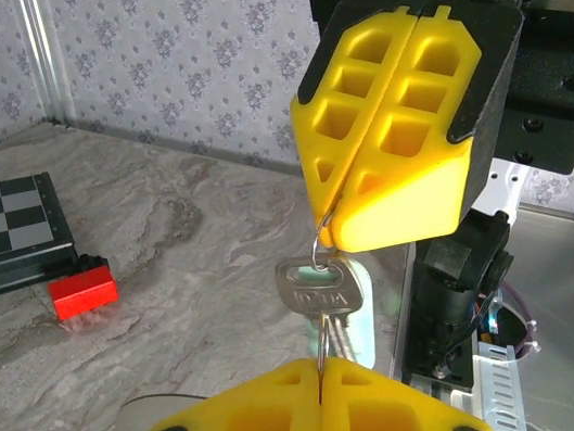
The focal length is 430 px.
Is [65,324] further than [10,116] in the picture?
No

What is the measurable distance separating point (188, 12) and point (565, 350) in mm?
735

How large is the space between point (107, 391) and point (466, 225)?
1.176 ft

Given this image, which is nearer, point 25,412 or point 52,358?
point 25,412

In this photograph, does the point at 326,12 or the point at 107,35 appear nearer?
the point at 326,12

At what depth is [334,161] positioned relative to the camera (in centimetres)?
10.8

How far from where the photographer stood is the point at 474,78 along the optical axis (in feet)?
0.331

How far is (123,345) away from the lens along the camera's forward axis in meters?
0.431

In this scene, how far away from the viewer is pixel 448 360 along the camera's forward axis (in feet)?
1.383

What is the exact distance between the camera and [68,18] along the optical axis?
796mm

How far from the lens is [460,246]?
37.9cm

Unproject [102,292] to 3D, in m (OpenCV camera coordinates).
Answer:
(-0.196, 0.082, 0.463)

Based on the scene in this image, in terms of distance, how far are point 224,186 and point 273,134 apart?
167 mm

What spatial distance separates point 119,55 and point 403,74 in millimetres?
817

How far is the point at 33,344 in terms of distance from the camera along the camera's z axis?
42.6cm

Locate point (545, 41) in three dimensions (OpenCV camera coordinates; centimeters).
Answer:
(8.0, -5.4, 12.8)

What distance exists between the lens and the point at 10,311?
1.508 feet

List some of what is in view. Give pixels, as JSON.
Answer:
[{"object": "keyring", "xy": [318, 248]}]
